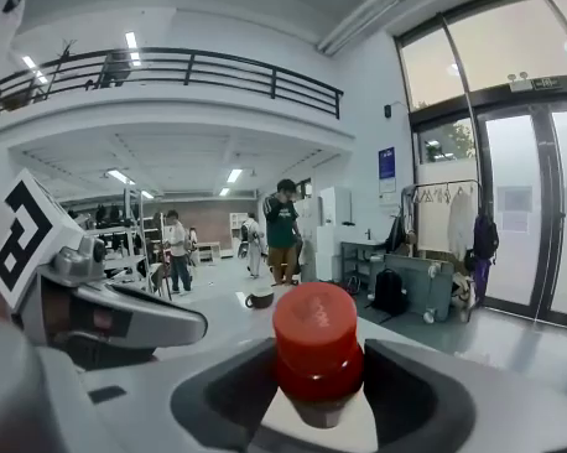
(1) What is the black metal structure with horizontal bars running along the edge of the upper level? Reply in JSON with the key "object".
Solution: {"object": "railing"}
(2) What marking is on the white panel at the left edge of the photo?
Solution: It has a bold black-and-white square marker pattern, like a fiducial tag.
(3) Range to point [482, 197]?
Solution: 4.7 ft
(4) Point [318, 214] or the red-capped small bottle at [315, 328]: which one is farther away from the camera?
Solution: point [318, 214]
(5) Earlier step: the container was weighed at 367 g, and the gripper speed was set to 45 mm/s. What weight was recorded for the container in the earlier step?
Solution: The container was recorded at 367 g.
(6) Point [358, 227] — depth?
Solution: 10.0 ft
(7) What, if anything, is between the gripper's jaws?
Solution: A bottle-like object with a red cap is between the gripper's jaws.
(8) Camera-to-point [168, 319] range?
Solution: 0.4 ft
